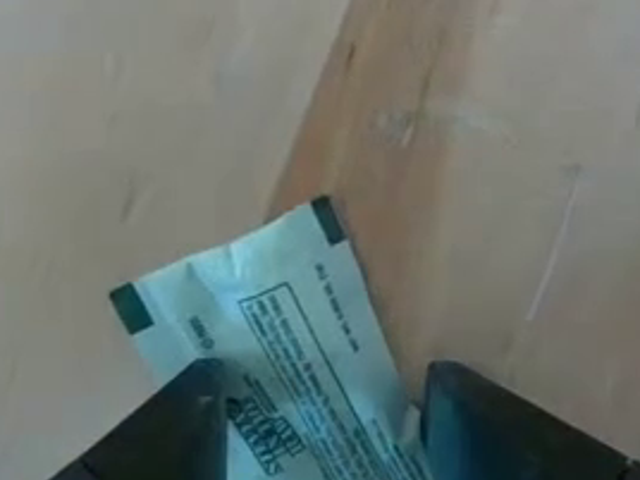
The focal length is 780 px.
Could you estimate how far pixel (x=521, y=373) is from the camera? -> 100 mm.
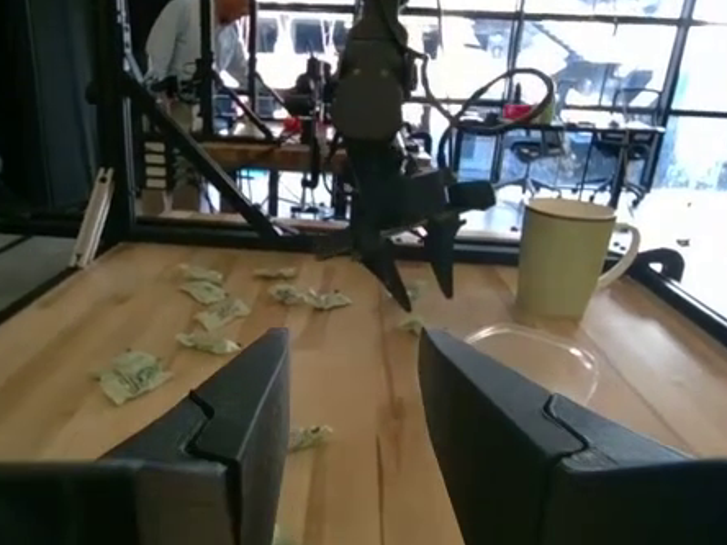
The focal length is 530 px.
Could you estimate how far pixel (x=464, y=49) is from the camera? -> 4246 mm.
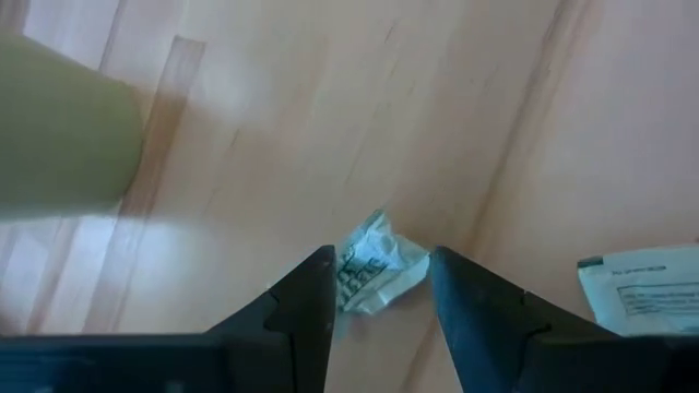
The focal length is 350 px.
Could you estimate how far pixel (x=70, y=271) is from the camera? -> 192 mm.
